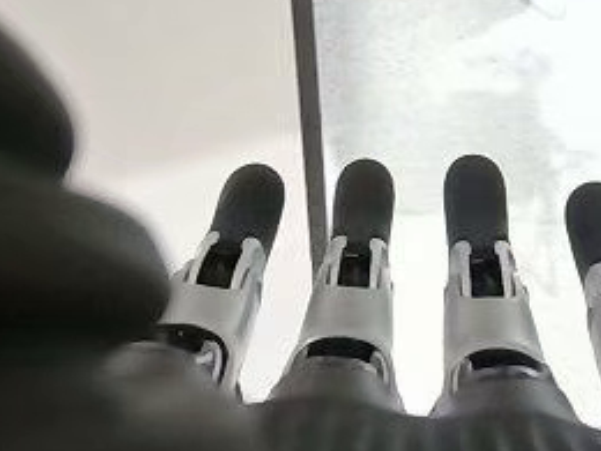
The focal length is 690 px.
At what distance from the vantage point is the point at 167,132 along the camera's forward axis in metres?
0.389

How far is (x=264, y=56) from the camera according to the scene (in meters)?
0.482

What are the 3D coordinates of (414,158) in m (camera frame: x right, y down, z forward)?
(0.105, -0.062, 0.624)

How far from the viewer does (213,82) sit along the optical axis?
0.425 meters

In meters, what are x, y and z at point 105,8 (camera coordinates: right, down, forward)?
(-0.093, -0.105, 0.336)

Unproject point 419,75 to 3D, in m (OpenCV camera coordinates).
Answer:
(0.106, -0.134, 0.598)

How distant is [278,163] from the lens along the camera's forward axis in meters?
0.509

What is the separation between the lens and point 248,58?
0.461m

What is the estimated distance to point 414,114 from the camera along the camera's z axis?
24.06 inches

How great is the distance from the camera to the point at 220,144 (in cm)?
43.9

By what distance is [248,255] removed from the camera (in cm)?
11.7

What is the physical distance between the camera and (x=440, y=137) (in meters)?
0.609
